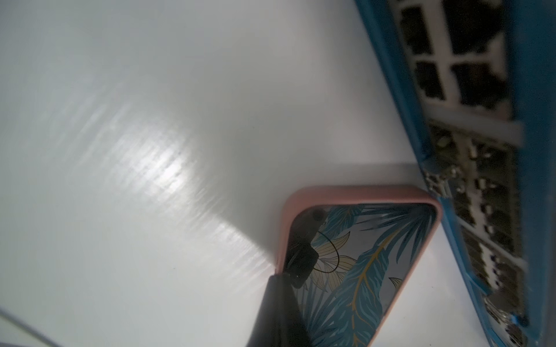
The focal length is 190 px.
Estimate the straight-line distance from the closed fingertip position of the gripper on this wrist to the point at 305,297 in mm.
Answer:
21

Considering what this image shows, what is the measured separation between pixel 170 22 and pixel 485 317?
0.936ft

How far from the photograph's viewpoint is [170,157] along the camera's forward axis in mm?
70

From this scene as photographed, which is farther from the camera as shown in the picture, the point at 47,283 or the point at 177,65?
the point at 47,283

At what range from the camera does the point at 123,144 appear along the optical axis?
6.6cm

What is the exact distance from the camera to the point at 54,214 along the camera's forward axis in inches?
2.85

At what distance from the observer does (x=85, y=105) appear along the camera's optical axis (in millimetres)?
59

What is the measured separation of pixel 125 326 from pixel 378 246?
0.471 ft

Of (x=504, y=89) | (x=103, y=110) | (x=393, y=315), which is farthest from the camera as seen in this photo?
(x=393, y=315)

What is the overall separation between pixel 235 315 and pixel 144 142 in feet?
0.359

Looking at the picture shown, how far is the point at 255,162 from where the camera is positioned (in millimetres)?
77

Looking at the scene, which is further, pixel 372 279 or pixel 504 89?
pixel 372 279

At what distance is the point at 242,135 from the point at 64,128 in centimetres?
5.5

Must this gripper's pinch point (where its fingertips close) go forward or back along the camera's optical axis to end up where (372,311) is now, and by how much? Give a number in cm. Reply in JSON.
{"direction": "forward", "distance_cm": 2.2}

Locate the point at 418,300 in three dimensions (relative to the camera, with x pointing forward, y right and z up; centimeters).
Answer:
(15.1, 11.0, -9.3)

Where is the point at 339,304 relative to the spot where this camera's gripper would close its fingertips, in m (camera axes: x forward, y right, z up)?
(0.016, 0.035, -0.020)

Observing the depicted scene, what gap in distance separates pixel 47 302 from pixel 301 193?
12.8 cm

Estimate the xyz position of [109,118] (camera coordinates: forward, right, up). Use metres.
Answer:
(0.061, -0.053, 0.016)

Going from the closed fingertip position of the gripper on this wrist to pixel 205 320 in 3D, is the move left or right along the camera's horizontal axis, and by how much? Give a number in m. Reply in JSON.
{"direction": "left", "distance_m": 0.044}

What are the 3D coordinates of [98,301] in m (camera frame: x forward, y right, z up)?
(0.096, -0.089, -0.060)

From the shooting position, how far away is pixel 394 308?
150mm

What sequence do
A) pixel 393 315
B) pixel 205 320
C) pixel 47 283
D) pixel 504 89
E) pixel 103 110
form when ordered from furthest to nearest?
pixel 393 315 → pixel 205 320 → pixel 47 283 → pixel 103 110 → pixel 504 89

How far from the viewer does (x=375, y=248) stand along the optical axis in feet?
0.326

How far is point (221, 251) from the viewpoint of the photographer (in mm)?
95

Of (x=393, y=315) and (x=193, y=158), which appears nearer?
(x=193, y=158)

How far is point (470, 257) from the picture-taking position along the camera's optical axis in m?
0.110

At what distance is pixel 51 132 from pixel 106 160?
0.050 ft
